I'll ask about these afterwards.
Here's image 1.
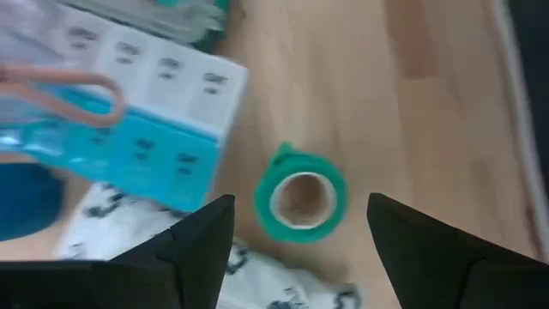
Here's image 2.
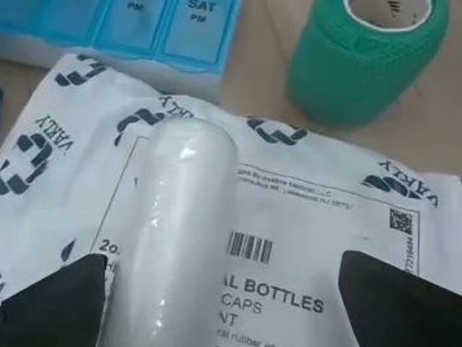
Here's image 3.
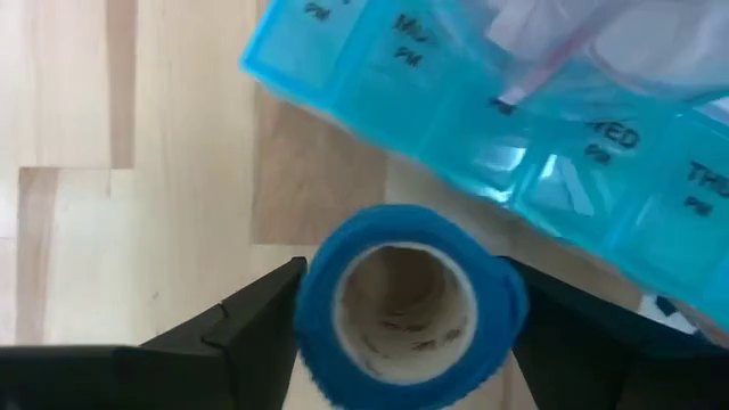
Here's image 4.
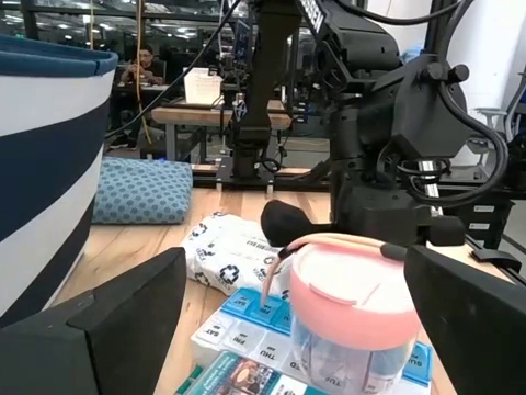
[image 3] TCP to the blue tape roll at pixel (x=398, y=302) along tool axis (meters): 0.009
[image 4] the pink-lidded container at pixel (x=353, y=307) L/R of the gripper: right
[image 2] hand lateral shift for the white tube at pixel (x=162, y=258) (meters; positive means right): -0.016
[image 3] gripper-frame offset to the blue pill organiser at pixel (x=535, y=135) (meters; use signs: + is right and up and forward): (+0.032, +0.040, -0.003)
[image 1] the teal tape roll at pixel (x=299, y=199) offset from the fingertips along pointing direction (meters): 0.076
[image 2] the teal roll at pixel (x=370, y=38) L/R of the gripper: right
